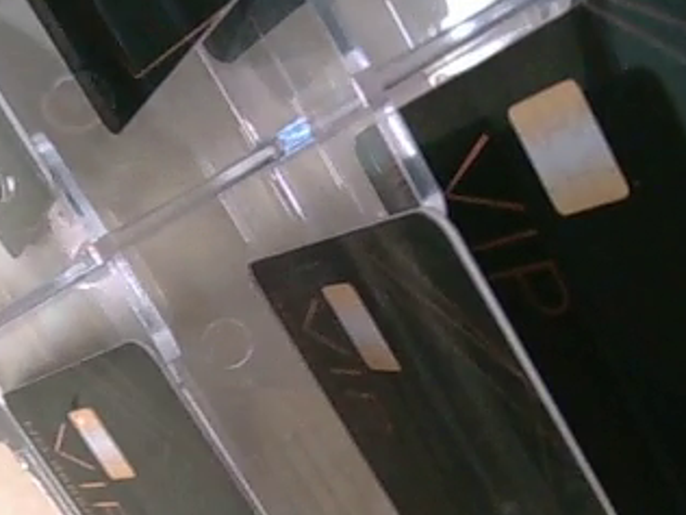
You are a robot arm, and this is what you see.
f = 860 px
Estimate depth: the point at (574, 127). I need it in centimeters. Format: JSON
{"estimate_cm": 6.9}
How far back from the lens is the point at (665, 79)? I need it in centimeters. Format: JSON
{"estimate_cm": 6.3}
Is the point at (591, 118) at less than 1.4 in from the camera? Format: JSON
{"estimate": false}
